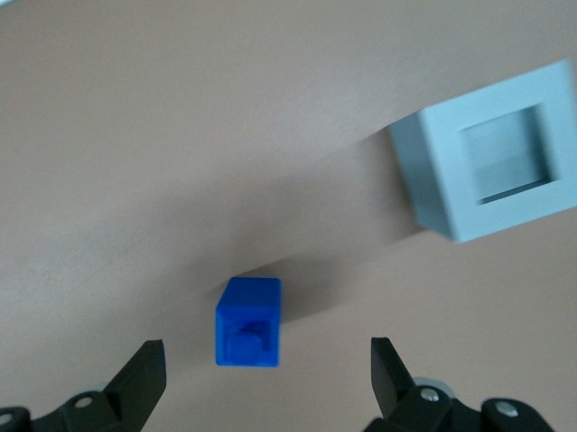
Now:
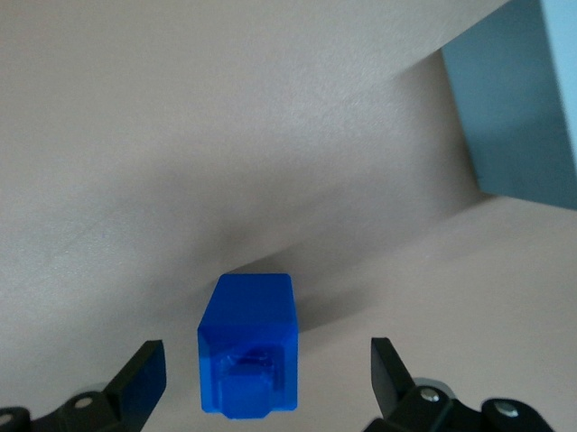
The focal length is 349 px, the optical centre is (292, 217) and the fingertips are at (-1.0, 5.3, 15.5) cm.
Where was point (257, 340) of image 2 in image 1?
[253, 317]
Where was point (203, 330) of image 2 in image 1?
[219, 310]
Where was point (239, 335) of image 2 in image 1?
[242, 313]
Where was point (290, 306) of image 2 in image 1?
[278, 298]
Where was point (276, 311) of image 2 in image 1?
[268, 301]
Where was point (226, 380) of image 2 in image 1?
[232, 338]
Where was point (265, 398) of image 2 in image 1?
[256, 352]
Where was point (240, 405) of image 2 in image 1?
[242, 355]
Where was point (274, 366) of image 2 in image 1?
[263, 334]
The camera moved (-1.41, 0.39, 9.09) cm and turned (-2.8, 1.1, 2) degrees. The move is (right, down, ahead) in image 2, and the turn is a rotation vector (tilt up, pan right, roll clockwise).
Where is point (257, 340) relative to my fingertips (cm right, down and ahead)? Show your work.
Match in image 1: (253, 317)
Lens distortion: small
Without the rotation = (253, 317) rotated by (2.8, -1.1, -2) degrees = (250, 300)
Shift in y = 300 - 340 = -40 px
Pixels from centre = 300 - 217 = 83 px
Depth = (focal length · move down - pixels from centre · move ahead) / shift = (349 · 0.39 - 83 · 9.09) / (-40) = (136.11 - 754.47) / (-40) = -618.36 / (-40) = 15.5 cm
Right of the camera = (x - centre x) · depth / focal length = (257 - 292) · 15.5 / 349 = -1.6 cm
Down from the camera = (y - centre y) · depth / focal length = (340 - 217) · 15.5 / 349 = 5.5 cm
From the fingertips = (right, down, depth) - fingertips = (-1.6, 5.5, 15.5) - (-1.0, 5.3, 15.5) = (-0.6, 0.2, 0.0) cm
If I closed now, would that point be between the fingertips? yes
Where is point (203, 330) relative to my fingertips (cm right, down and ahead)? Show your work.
Match in image 1: (219, 310)
Lens distortion: small
Without the rotation = (219, 310) rotated by (2.8, -1.1, -2) degrees = (216, 295)
Shift in y = 295 - 330 = -35 px
Pixels from centre = 295 - 217 = 78 px
Depth = (focal length · move down - pixels from centre · move ahead) / shift = (349 · 0.39 - 78 · 9.09) / (-35) = (136.11 - 709.02) / (-35) = -572.91 / (-35) = 16.4 cm
Right of the camera = (x - centre x) · depth / focal length = (203 - 292) · 16.4 / 349 = -4.2 cm
Down from the camera = (y - centre y) · depth / focal length = (330 - 217) · 16.4 / 349 = 5.3 cm
From the fingertips = (right, down, depth) - fingertips = (-4.2, 5.3, 16.4) - (-1.0, 5.3, 15.5) = (-3.2, 0.0, 0.9) cm
If I closed now, would that point be between the fingertips? maybe
